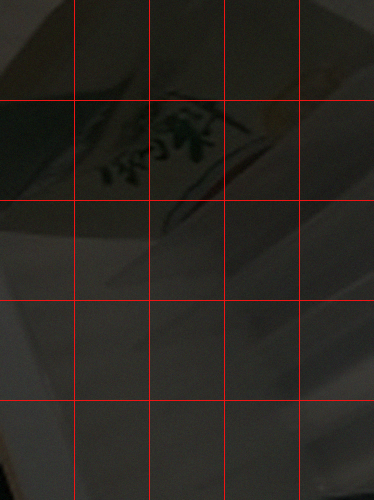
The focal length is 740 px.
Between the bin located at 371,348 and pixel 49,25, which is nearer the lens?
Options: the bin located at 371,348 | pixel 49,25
pixel 49,25

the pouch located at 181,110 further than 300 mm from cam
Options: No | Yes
No

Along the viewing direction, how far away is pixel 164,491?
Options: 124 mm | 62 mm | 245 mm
245 mm

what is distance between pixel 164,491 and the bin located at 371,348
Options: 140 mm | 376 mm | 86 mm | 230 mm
86 mm

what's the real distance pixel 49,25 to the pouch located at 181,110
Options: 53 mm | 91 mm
91 mm

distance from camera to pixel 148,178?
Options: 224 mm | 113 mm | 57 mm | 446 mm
224 mm

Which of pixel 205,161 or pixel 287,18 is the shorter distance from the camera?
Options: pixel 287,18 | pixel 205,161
pixel 287,18

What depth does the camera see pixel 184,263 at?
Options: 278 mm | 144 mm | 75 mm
278 mm

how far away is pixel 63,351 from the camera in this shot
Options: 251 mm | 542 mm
251 mm

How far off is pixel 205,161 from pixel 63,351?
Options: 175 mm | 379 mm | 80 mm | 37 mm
80 mm

